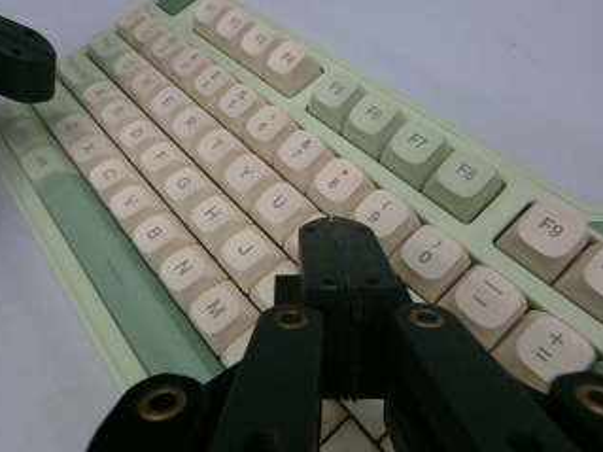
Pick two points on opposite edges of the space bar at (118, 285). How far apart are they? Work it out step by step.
Actual size ≈ 1.7 cm
Edges: (103, 297), (146, 266)
Size in pixels = √((146 − 103)² + (297 − 266)²) = 53 px
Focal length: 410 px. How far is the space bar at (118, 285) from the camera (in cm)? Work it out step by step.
Depth = focal length × actual size / size in pixels = 410 × 1.7 / 53 = 13.2 cm
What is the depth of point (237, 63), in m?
0.185
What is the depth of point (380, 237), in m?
0.125
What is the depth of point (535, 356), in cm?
10.1
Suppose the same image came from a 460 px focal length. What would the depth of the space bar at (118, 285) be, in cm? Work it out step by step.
Depth = focal length × actual size / size in pixels = 460 × 1.7 / 53 = 14.8 cm
